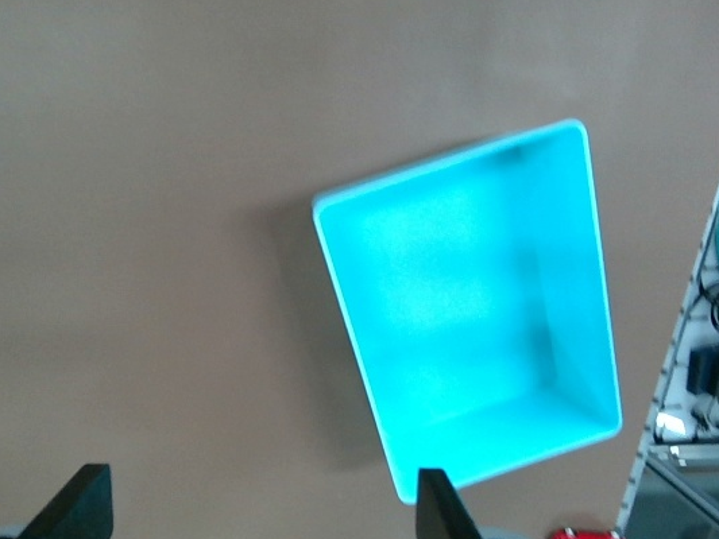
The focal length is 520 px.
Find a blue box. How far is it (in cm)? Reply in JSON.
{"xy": [464, 256], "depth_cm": 56.3}
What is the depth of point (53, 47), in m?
0.463
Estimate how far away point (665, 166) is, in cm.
56.3
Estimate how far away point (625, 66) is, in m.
0.526
